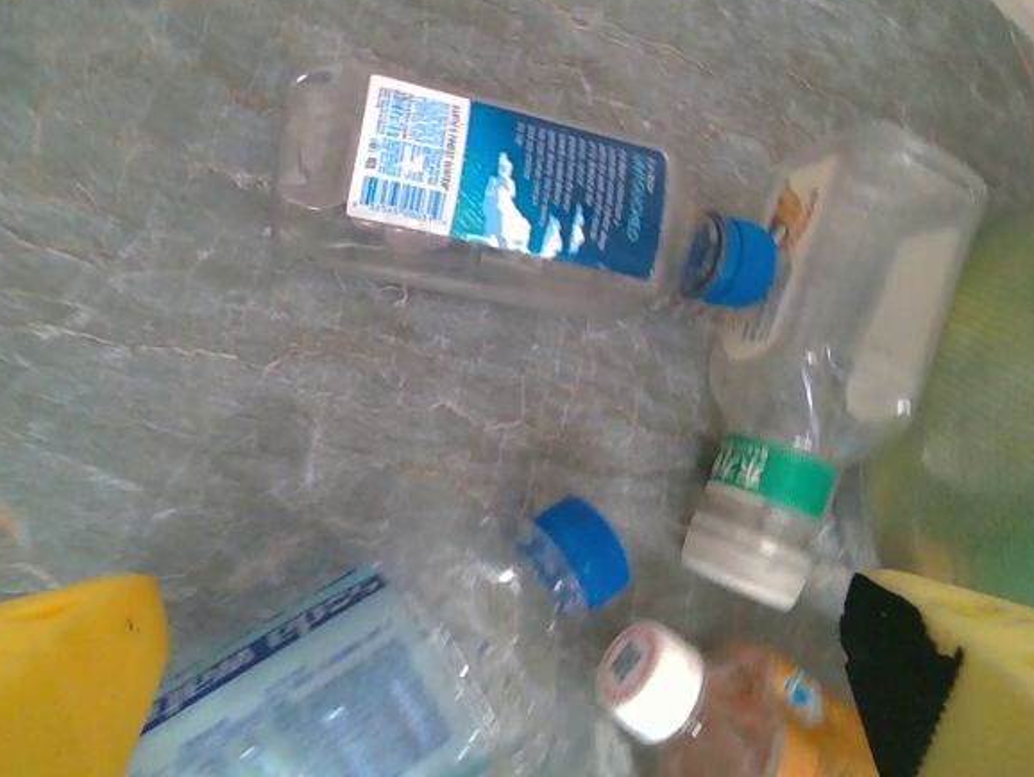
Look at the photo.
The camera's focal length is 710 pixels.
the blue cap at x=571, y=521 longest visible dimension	31 mm
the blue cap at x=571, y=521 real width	16 mm
